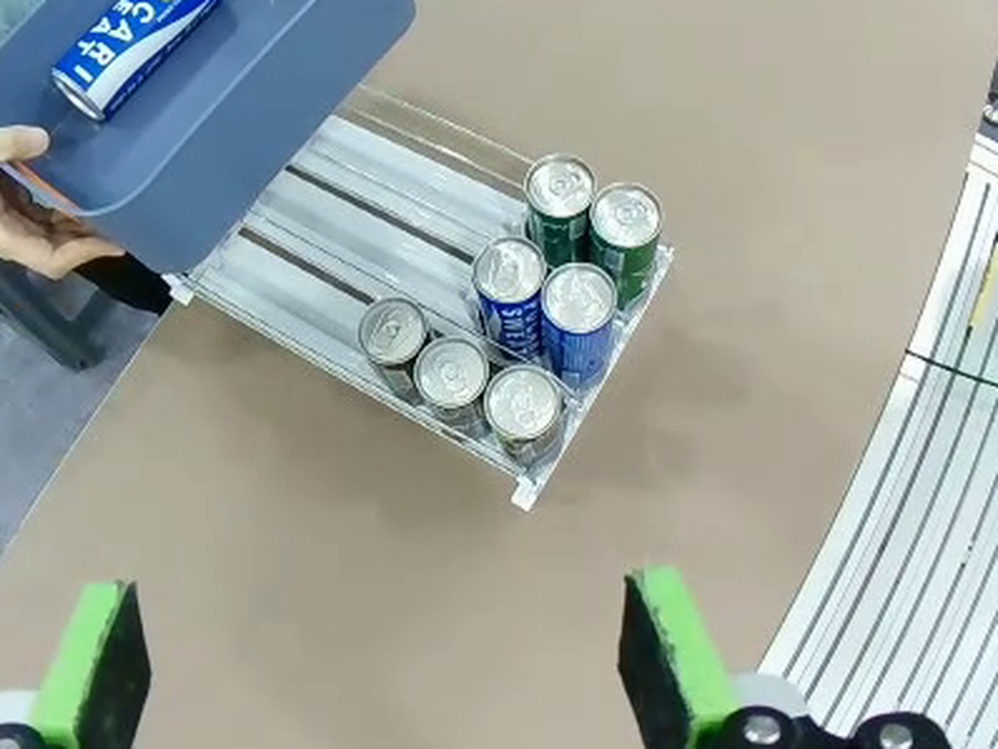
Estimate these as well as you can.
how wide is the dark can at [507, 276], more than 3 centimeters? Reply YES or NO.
YES.
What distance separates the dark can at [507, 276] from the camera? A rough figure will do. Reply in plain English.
In this image, the depth of the dark can at [507, 276] is roughly 62 centimeters.
